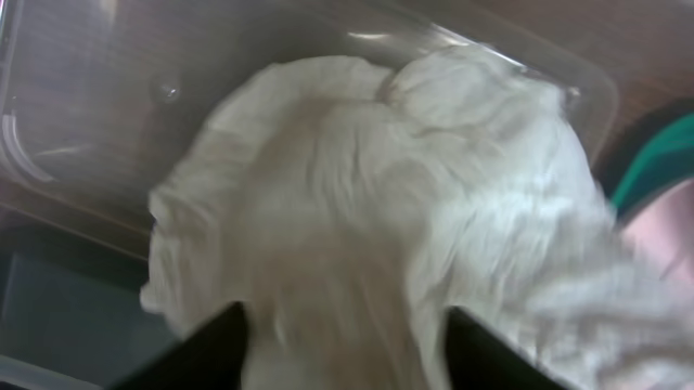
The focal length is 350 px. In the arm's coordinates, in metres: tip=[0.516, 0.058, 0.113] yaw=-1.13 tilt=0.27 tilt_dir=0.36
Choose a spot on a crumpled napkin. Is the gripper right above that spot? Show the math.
Crumpled napkin: pixel (369, 206)
Spot straight below the gripper: (342, 218)
Offset right in the image: about 0.008 m
Offset up in the image: about 0.024 m
Image right, in the arm's axes = (cos(yaw), sin(yaw)) = (cos(-1.13), sin(-1.13)) = (0.427, -0.904)
Image up, in the arm's axes = (-sin(yaw), cos(yaw)) = (0.904, 0.427)
Move = offset right * image right + offset up * image up = 0.008 * (0.427, -0.904) + 0.024 * (0.904, 0.427) = (0.025, 0.003) m
Goal = tip + move = (0.516, 0.058) + (0.025, 0.003) = (0.541, 0.061) m
Length of the move = sqrt(0.025^2 + 0.003^2) = 0.025 m
Lined up (within 0.02 m)? 0.025 >= 0.02, so no
